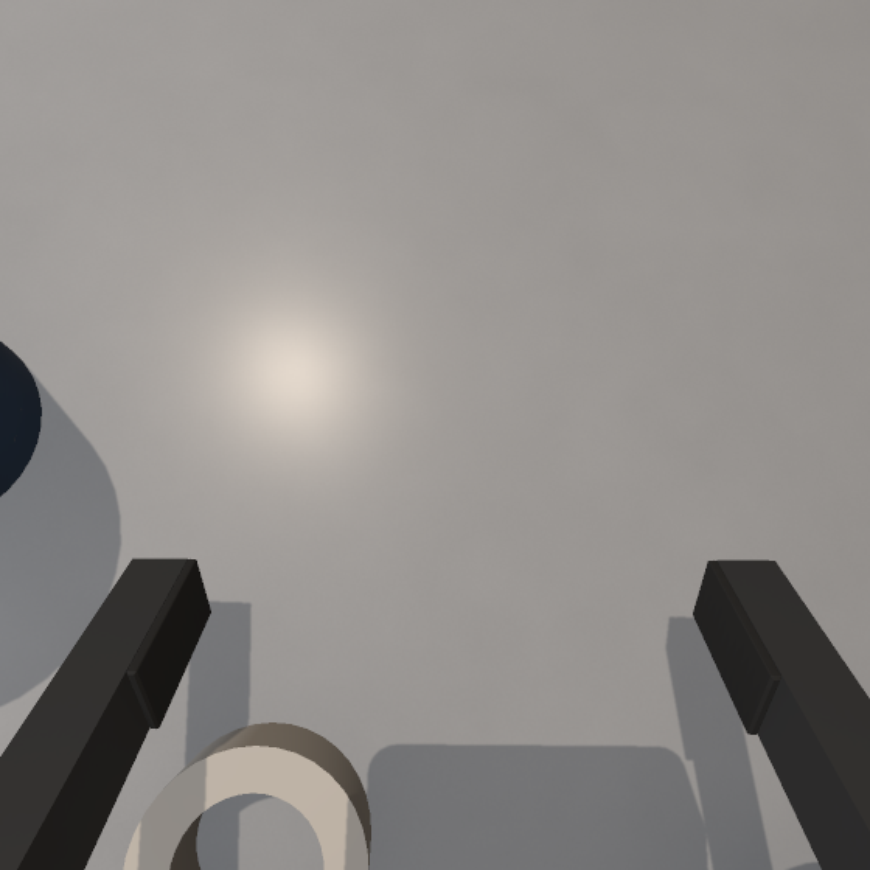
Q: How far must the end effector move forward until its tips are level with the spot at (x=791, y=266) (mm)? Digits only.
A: 95
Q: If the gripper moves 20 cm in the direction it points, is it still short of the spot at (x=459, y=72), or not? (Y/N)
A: N
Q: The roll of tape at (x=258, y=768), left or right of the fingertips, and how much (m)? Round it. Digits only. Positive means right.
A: -0.04
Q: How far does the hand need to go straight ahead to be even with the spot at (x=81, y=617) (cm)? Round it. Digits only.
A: 1
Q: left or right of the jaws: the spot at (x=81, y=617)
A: left
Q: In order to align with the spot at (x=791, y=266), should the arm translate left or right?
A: right
